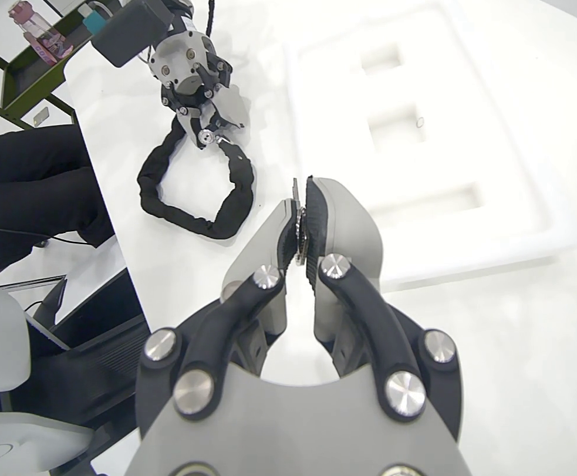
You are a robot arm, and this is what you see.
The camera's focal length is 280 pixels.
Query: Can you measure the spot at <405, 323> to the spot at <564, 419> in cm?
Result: 23.5 cm
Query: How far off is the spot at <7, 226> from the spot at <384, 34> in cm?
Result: 83.0 cm
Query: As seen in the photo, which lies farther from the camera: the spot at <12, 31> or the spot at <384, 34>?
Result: The spot at <12, 31>
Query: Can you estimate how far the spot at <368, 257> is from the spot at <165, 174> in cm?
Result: 37.7 cm
